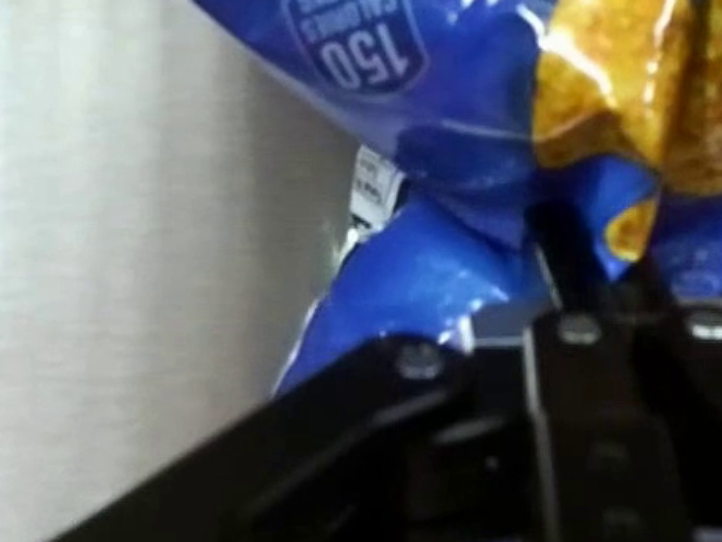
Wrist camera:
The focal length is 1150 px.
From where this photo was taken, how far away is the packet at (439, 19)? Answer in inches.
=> 5.6 in.
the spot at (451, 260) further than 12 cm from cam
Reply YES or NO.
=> YES.
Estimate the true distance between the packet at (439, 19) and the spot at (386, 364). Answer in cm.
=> 4.7 cm.
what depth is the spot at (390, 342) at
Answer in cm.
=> 12.4 cm.
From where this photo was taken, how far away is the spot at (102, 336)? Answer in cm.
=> 20.9 cm.
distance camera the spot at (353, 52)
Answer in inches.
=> 5.8 in.
